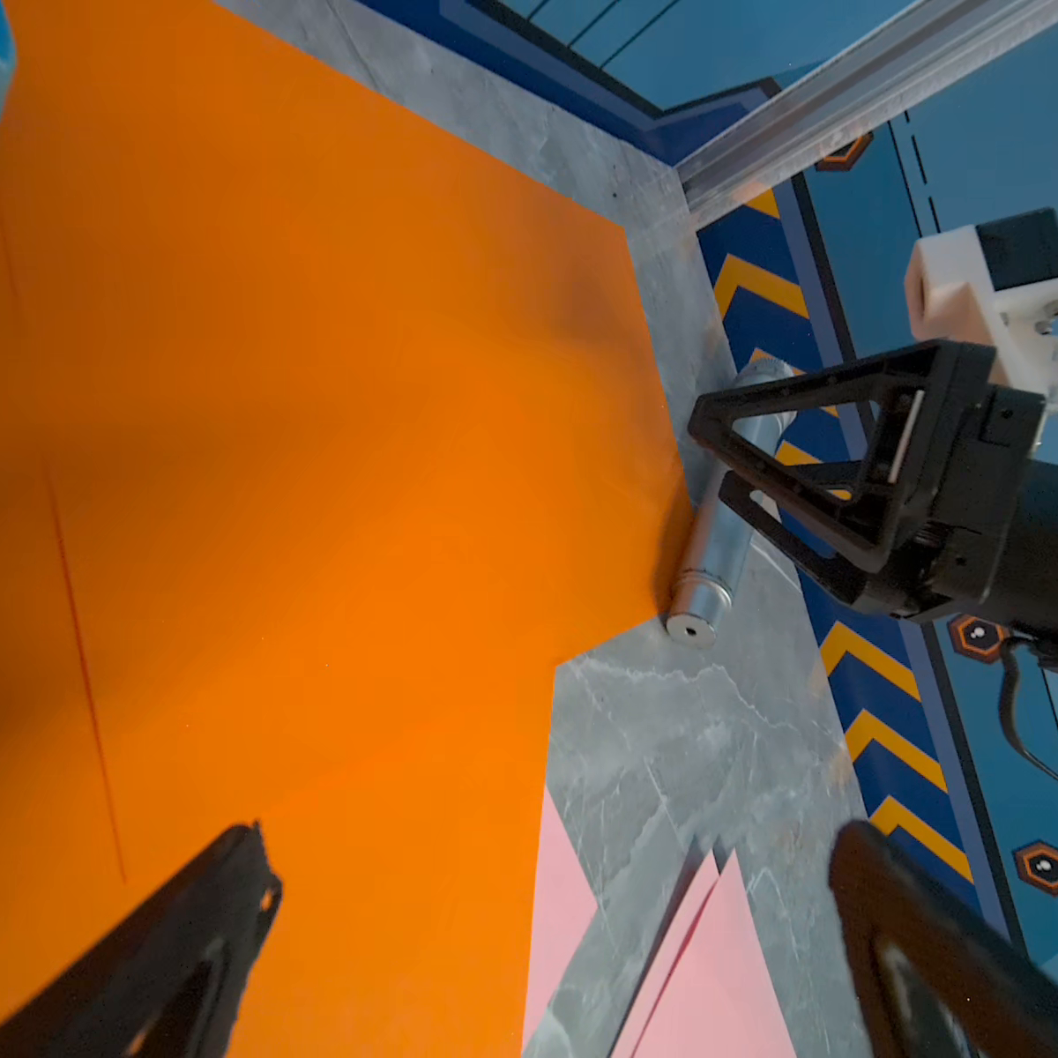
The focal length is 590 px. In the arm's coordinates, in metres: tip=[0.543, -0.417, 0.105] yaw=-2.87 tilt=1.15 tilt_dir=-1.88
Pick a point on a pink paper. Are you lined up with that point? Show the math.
Pink paper: pixel (563, 909)
Going straight down, the gripper lands at: (293, 833)
Gap right in the picture ≈ 0.104 m
Gap up in the picture ≈ -0.028 m
Picture right, in the arm's axes = (cos(yaw), sin(yaw)) = (cos(-2.87), sin(-2.87)) = (-0.963, -0.268)
Picture up, in the arm's axes = (-sin(yaw), cos(yaw)) = (0.268, -0.963)
Move = gap right * picture right + gap up * picture up = 0.104 * (-0.963, -0.268) + (-0.028) * (0.268, -0.963) = (-0.108, -0.001) m
New position = tip + move = (0.543, -0.417) + (-0.108, -0.001) = (0.435, -0.418) m
Distance to move = sqrt((-0.108)^2 + (-0.001)^2) = 0.108 m
Lined up (within 0.02 m)? 0.108 >= 0.02, so no
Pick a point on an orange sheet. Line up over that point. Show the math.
Orange sheet: pixel (204, 479)
Going straight down, the gripper lands at: (293, 833)
Gap right in the picture ≈ -0.038 m
Gap up in the picture ≈ 0.074 m
Picture right, in the arm's axes = (cos(yaw), sin(yaw)) = (cos(-2.87), sin(-2.87)) = (-0.963, -0.268)
Picture up, in the arm's axes = (-sin(yaw), cos(yaw)) = (0.268, -0.963)
Move = gap right * picture right + gap up * picture up = -0.038 * (-0.963, -0.268) + 0.074 * (0.268, -0.963) = (0.056, -0.061) m
New position = tip + move = (0.543, -0.417) + (0.056, -0.061) = (0.599, -0.478) m
Distance to move = sqrt(0.056^2 + (-0.061)^2) = 0.083 m
Lined up before moving (within 0.02 m)? 0.083 >= 0.02, so no
